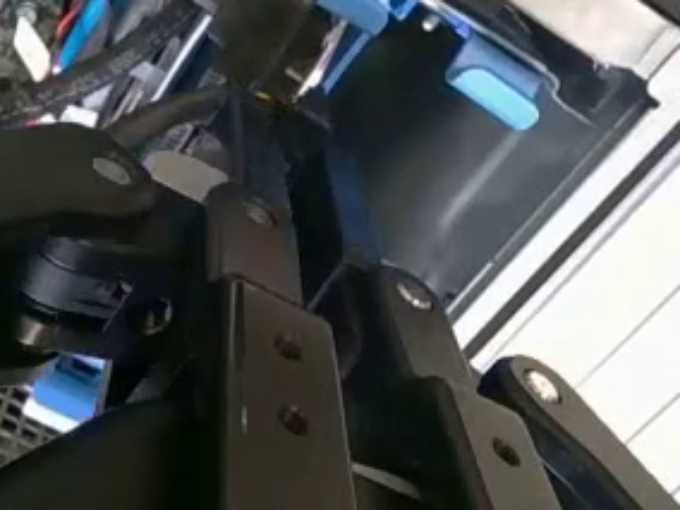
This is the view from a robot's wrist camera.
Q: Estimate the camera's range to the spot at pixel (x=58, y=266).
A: approximately 10.2 centimetres
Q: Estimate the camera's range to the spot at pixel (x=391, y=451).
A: approximately 10.6 centimetres
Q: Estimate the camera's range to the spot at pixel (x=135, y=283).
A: approximately 10.8 centimetres
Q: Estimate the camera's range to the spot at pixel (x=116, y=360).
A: approximately 11.1 centimetres
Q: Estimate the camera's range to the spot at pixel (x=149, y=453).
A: approximately 8.4 centimetres
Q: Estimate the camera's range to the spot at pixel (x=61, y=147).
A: approximately 10.7 centimetres
